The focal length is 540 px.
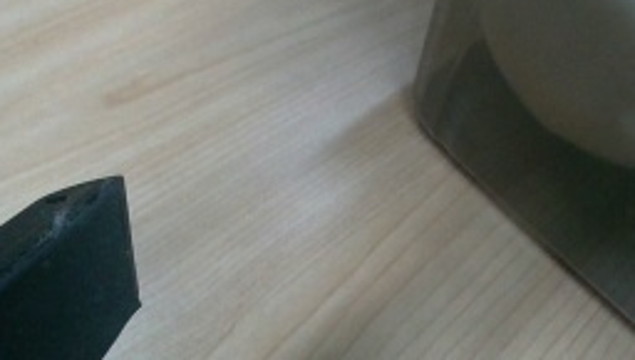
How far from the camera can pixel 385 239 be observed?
0.182m

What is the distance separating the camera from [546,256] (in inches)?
7.33

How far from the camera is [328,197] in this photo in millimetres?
188

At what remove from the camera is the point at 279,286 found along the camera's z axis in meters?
0.170

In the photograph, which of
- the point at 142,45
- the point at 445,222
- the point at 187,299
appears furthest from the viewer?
the point at 142,45

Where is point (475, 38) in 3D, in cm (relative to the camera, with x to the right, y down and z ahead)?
(4.9, -4.4, 16.4)

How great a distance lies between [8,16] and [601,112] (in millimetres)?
212

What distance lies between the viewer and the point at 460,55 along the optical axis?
0.565ft

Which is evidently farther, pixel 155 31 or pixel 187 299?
pixel 155 31

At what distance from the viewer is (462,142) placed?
192 mm

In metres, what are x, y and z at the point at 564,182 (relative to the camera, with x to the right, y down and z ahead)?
(0.078, 0.001, 0.165)

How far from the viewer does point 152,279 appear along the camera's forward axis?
0.547ft

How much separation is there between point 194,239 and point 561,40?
0.124m

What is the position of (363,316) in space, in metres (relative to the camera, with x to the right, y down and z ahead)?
(0.015, 0.043, 0.168)

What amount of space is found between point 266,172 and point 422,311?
71 millimetres

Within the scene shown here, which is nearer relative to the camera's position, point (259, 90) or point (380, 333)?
point (380, 333)

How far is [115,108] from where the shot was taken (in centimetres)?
19.6

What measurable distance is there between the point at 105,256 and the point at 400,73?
0.163 m

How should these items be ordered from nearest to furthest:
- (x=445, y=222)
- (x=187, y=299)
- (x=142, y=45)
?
(x=187, y=299) < (x=445, y=222) < (x=142, y=45)

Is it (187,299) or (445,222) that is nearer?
(187,299)

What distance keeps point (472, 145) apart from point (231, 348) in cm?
10.5

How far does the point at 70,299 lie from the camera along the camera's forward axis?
0.075m

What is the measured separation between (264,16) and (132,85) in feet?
0.205
